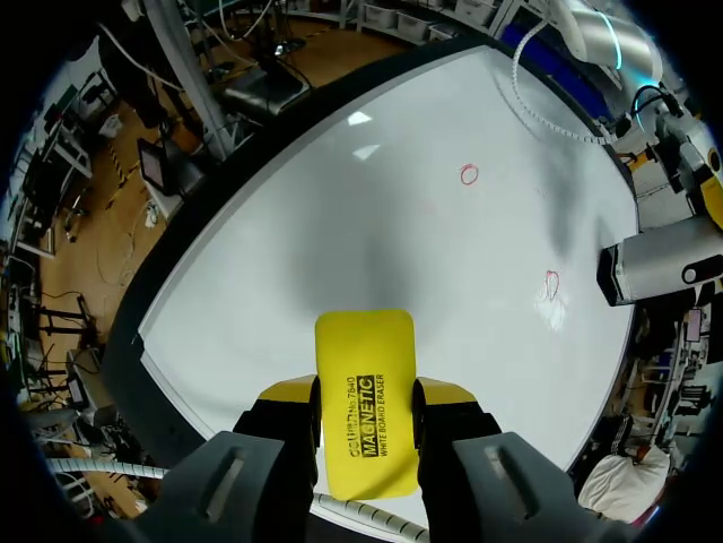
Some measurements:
The z-distance from the camera to the eraser at pixel <364, 397> is 94mm.
Straight-line distance, point <307, 356> to the eraser at pixel <364, 397>: 97mm.
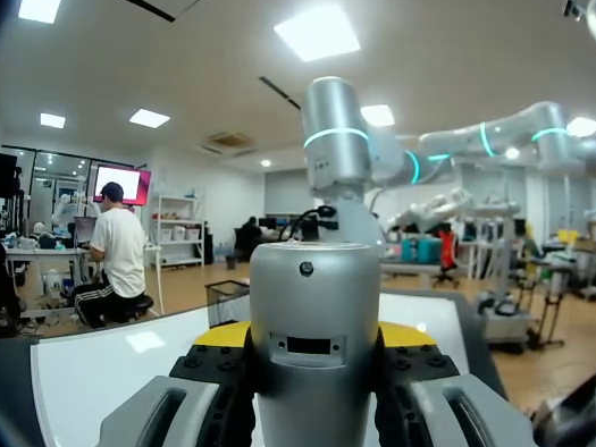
The z-distance from the camera to the grey cylindrical probe at pixel <313, 303> is 73mm.
Straight-line distance, point <363, 104> to the grey cylindrical probe at pixel <313, 303>: 3383mm.
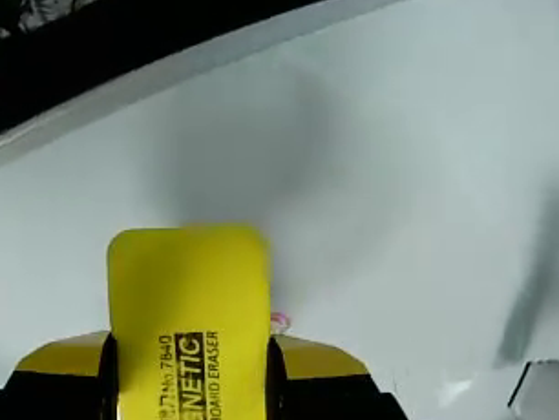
The z-distance from the camera to the eraser at pixel <187, 311> is 98mm.
Straight-line distance, the whiteboard at pixel <386, 126> to the eraser at pixel <187, 311>: 182mm.
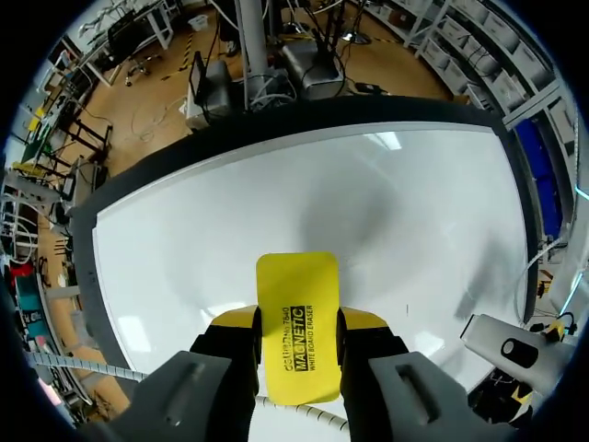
The z-distance from the camera to the whiteboard at pixel <368, 212> is 208mm.
Straight-line distance, the eraser at pixel <296, 305> to the whiteboard at pixel <368, 212>: 149mm.
